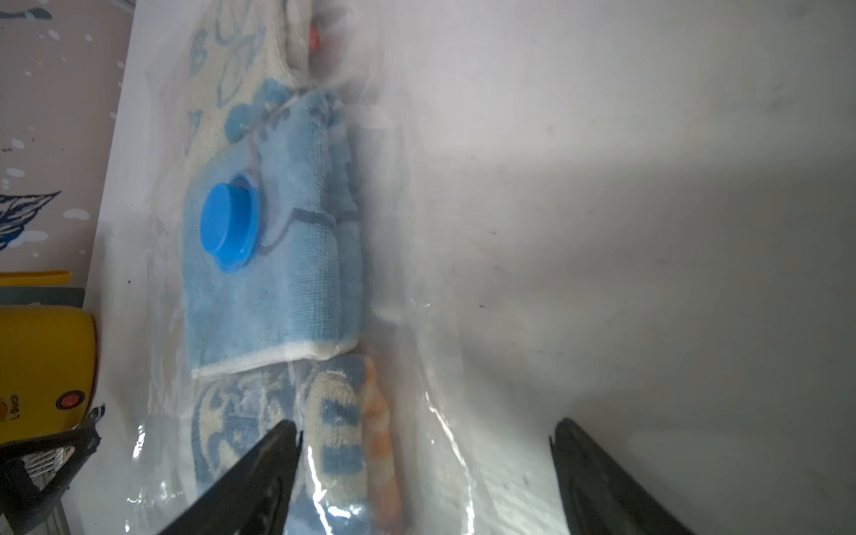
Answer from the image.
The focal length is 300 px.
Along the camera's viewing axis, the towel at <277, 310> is 14 cm out.
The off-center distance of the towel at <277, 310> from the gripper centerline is 7 cm to the left.
